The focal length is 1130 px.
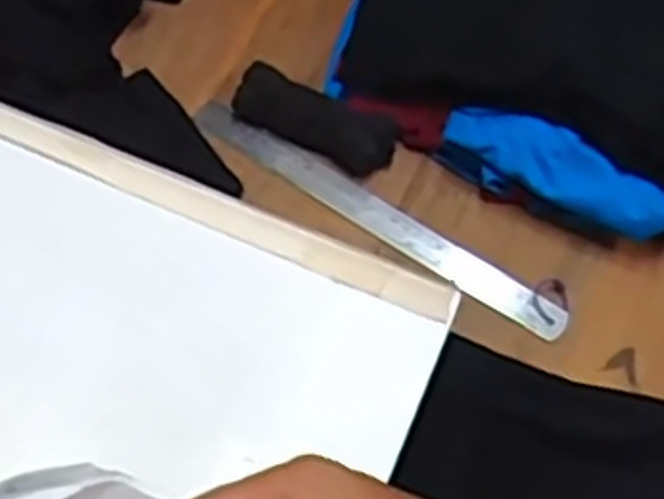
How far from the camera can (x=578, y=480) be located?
0.705m

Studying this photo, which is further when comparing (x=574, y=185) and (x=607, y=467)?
(x=574, y=185)

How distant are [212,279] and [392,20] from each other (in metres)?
0.322

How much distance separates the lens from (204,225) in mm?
646

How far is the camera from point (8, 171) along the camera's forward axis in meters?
0.652

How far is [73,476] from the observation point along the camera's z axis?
1.709ft

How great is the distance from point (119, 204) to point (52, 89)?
0.225 meters

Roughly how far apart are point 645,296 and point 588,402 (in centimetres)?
12.7

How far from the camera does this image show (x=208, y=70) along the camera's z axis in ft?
3.027

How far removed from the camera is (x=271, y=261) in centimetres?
64.0

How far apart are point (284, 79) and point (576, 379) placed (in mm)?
321

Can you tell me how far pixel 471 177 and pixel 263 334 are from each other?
304mm

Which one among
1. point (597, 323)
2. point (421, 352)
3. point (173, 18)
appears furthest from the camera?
point (173, 18)

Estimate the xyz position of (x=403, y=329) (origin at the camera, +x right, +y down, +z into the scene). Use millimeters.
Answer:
(40, 44, 623)

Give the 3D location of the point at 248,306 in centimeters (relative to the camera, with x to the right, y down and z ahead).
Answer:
(-4.6, 3.1, 62.9)

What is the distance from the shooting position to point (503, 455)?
69.7 centimetres

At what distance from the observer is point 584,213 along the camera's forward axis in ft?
2.739

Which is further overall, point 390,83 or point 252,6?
point 252,6

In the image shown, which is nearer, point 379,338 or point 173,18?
point 379,338

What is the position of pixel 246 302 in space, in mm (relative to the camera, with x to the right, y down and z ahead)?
(-47, 29, 630)

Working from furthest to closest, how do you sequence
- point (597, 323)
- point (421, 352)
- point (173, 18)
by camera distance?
point (173, 18) > point (597, 323) > point (421, 352)

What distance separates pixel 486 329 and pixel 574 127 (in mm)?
165

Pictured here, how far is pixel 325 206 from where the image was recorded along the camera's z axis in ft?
2.816
